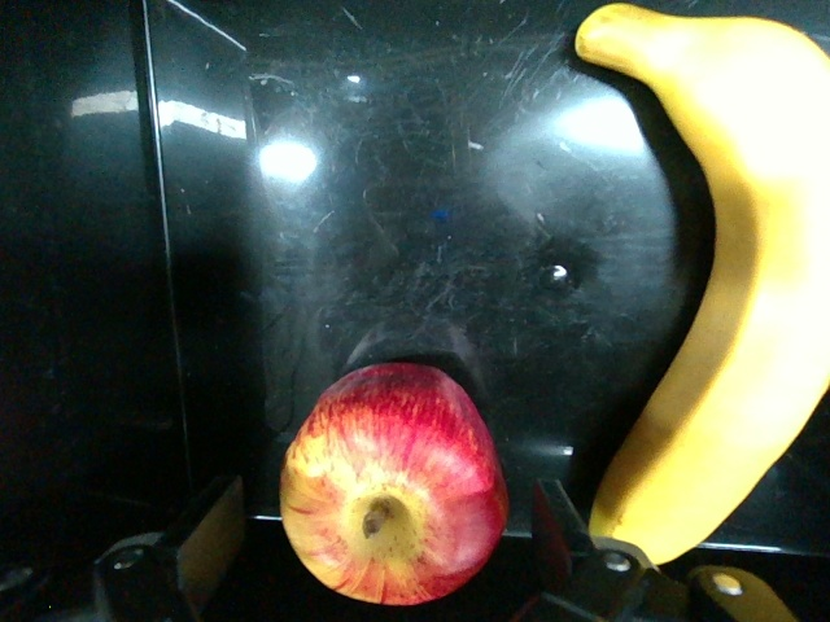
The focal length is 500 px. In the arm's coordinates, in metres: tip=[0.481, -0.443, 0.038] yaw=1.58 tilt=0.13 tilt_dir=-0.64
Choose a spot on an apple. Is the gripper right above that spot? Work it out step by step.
Apple: pixel (393, 491)
Where the gripper would land: (387, 506)
Gap right in the picture: about 0.005 m
Gap up in the picture: about 0.020 m
Picture right, in the arm's axes = (cos(yaw), sin(yaw)) = (cos(1.58), sin(1.58)) = (-0.009, 1.000)
Picture up, in the arm's axes = (-sin(yaw), cos(yaw)) = (-1.000, -0.009)
Move = gap right * picture right + gap up * picture up = 0.005 * (-0.009, 1.000) + 0.020 * (-1.000, -0.009) = (-0.020, 0.005) m
Target = tip + move = (0.481, -0.443) + (-0.020, 0.005) = (0.461, -0.438) m
Distance to move = sqrt((-0.020)^2 + 0.005^2) = 0.021 m
Lined up (within 0.02 m)? 0.021 >= 0.02, so no
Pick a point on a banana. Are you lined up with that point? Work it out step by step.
Banana: pixel (739, 83)
Where the gripper would land: (387, 506)
Gap right in the picture: about 0.102 m
Gap up in the picture: about 0.127 m
Picture right, in the arm's axes = (cos(yaw), sin(yaw)) = (cos(1.58), sin(1.58)) = (-0.009, 1.000)
Picture up, in the arm's axes = (-sin(yaw), cos(yaw)) = (-1.000, -0.009)
Move = gap right * picture right + gap up * picture up = 0.102 * (-0.009, 1.000) + 0.127 * (-1.000, -0.009) = (-0.128, 0.101) m
Target = tip + move = (0.481, -0.443) + (-0.128, 0.101) = (0.353, -0.342) m
Distance to move = sqrt((-0.128)^2 + 0.101^2) = 0.163 m
Lined up (within 0.02 m)? 0.163 >= 0.02, so no
